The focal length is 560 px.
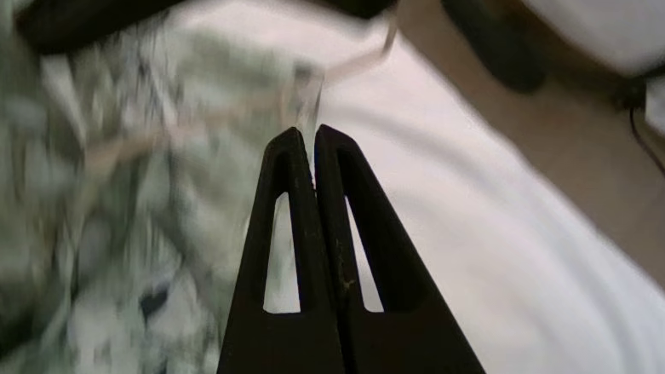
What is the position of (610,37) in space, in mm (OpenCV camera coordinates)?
(388, -212, 831)

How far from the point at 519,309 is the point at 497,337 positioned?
0.03 m

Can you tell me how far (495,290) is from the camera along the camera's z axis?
1.261 ft

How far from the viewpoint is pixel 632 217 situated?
3.907 feet

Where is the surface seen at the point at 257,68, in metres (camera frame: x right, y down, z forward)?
(-0.053, -0.083, 0.383)

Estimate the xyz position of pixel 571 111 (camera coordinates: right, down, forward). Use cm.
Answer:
(51.2, -16.6, 127.2)

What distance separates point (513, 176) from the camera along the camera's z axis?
0.42 m

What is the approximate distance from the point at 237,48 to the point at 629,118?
1.15m

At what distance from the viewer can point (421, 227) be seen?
0.38 meters

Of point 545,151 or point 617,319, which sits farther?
point 545,151

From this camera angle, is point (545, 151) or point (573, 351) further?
point (545, 151)

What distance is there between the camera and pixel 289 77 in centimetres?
38.9

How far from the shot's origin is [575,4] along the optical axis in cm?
82.3

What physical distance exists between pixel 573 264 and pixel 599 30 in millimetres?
546

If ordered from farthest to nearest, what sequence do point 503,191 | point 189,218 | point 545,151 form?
point 545,151 > point 503,191 > point 189,218

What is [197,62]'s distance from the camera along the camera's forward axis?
0.37 metres

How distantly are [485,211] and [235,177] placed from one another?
7.01 inches

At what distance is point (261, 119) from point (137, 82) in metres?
0.08

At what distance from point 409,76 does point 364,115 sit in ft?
0.17

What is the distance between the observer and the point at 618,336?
1.322ft

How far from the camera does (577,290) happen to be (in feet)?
1.33

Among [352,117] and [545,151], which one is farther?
[545,151]

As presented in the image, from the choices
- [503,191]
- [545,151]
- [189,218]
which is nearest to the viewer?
[189,218]
